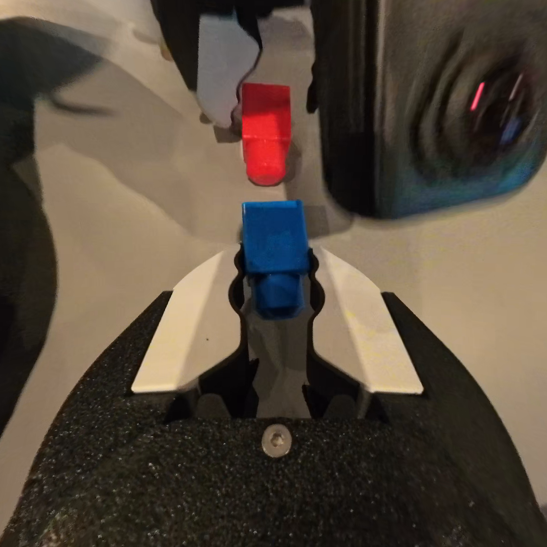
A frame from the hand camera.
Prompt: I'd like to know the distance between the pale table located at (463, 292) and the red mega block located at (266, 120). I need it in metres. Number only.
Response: 0.183

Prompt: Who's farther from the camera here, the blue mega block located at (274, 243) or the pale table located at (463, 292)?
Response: pale table

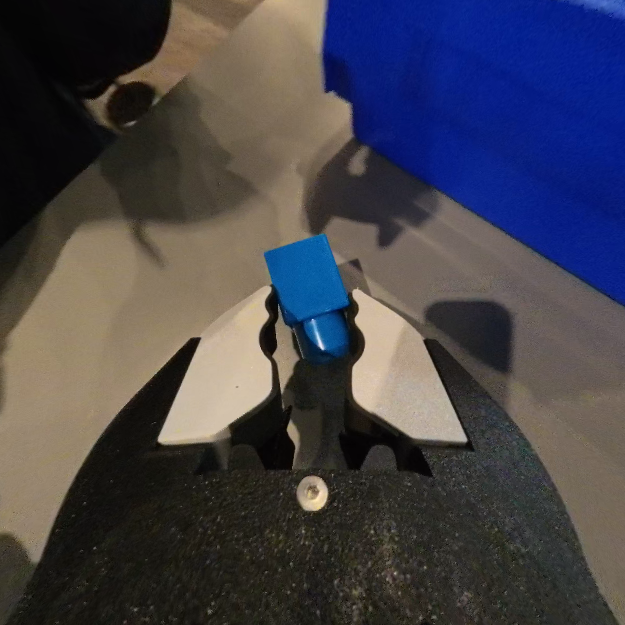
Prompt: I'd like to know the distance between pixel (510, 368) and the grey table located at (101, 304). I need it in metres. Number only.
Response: 0.265

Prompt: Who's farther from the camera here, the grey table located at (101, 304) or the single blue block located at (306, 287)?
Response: grey table

